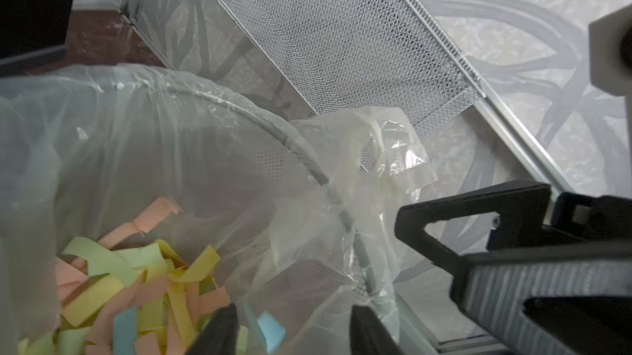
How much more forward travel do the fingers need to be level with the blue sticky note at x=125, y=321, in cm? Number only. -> 10.1
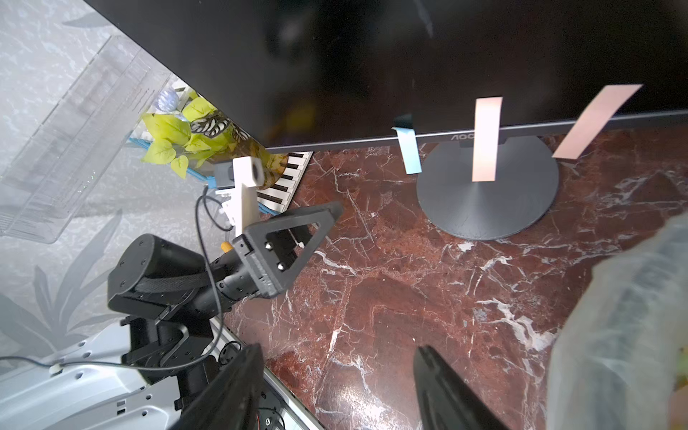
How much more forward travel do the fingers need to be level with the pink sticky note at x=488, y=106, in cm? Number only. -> 17.3
